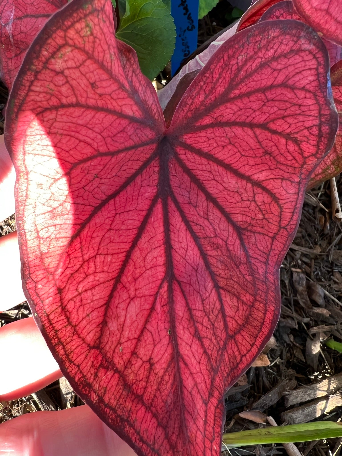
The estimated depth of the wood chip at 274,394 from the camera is 22.2 centimeters.
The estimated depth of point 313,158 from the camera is 13.9 centimeters.
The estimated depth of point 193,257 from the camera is 14.8 centimeters.
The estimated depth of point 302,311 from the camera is 23.5 centimeters.
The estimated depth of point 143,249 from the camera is 14.7 centimeters.
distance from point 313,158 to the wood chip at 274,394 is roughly 12.1 centimeters
